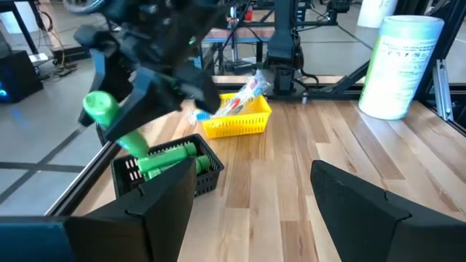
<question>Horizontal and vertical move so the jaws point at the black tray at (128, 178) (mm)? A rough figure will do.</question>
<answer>left by 192 and down by 154</answer>
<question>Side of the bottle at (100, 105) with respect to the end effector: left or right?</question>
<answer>left</answer>
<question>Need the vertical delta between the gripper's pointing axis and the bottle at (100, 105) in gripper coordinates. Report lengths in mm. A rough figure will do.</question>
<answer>up by 5</answer>
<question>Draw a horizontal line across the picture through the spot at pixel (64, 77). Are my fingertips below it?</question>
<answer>yes</answer>
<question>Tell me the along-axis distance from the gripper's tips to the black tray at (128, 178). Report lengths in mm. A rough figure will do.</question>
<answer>253</answer>
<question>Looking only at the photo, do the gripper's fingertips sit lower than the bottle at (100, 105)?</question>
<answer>yes</answer>
